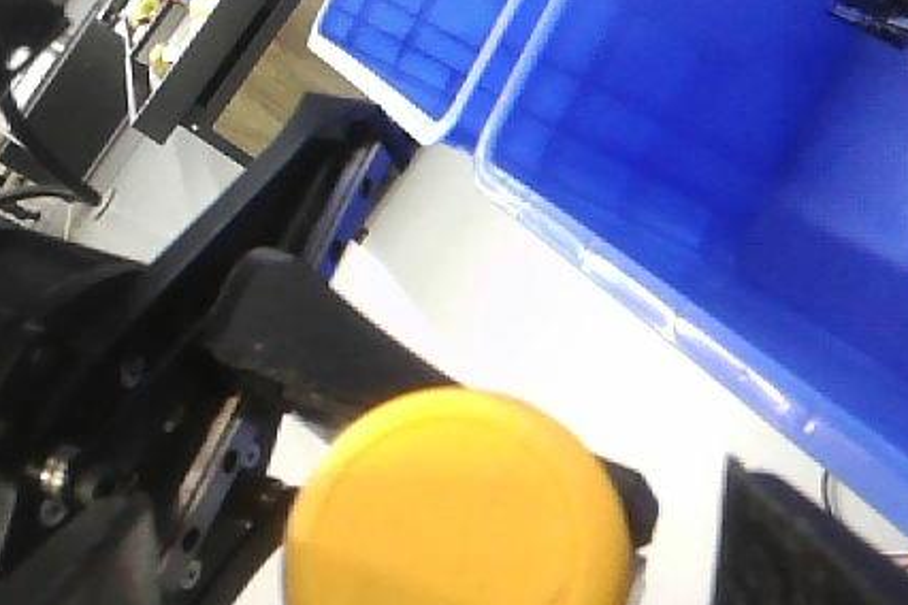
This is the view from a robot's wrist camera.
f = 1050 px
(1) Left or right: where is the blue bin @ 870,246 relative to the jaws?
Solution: right
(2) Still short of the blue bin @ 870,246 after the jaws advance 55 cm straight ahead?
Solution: No.
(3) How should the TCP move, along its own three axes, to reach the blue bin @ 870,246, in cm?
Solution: right 20.7, down 9.1 and forward 37.2
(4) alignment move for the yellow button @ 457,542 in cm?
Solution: right 0.1 and up 0.6
